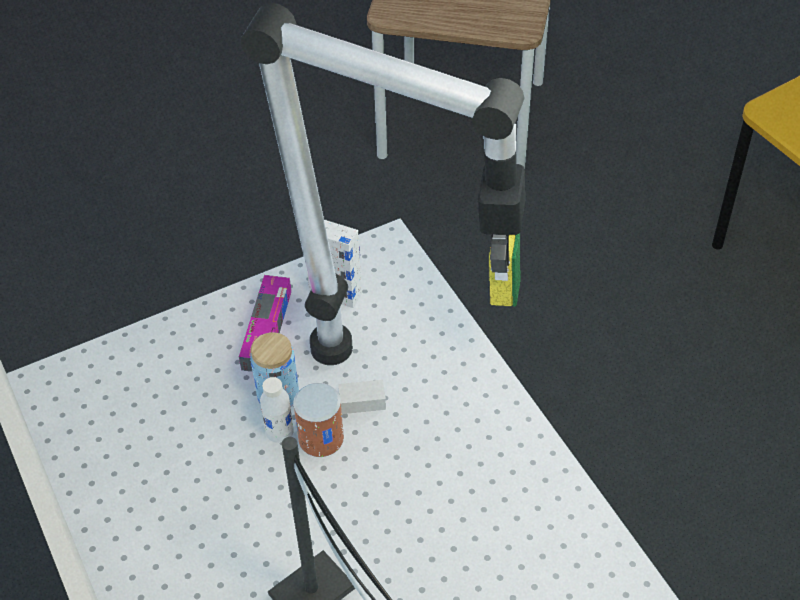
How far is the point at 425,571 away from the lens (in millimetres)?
1917

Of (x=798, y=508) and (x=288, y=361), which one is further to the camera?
(x=798, y=508)

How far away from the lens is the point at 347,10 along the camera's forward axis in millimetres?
3911

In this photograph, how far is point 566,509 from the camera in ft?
6.50

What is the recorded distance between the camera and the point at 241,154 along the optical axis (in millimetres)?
3507

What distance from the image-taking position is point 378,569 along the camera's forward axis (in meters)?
1.92

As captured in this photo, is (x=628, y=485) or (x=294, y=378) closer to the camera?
(x=294, y=378)

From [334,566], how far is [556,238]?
1.57m

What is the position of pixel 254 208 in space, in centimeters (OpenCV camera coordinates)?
(-38.7, -24.3, 337.3)

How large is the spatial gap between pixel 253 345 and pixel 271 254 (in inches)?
49.29

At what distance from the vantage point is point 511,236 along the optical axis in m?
1.87

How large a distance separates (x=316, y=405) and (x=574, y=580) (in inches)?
18.70

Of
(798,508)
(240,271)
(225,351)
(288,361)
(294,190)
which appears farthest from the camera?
(240,271)

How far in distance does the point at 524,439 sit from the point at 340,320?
362mm

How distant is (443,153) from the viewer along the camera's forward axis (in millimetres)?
3495

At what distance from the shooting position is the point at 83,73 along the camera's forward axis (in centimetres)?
374.1

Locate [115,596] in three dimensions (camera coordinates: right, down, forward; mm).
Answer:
(-426, 444, 1900)

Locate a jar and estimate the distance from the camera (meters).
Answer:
[274,363], 2.010 meters

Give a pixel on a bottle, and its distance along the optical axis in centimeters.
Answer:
(276, 411), 200.3 centimeters
